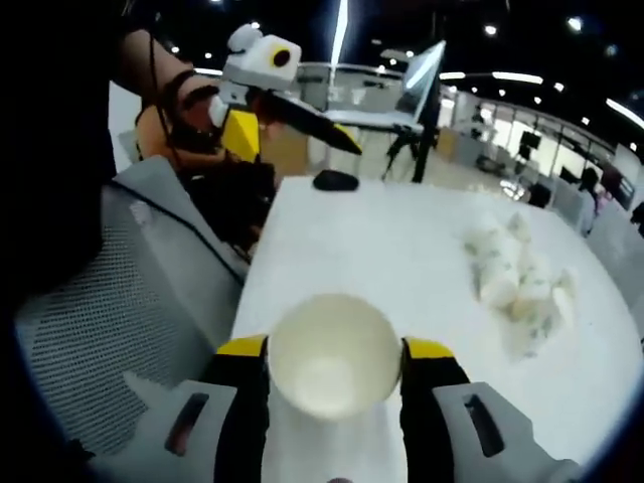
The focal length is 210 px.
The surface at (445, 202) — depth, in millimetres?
443 mm.
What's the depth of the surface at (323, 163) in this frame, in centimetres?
197.8 cm.
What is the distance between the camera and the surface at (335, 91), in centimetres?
444.0 cm.
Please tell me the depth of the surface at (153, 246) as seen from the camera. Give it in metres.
0.136 m.
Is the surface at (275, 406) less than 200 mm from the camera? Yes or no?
Yes.
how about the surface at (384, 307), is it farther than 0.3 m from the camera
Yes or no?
No.
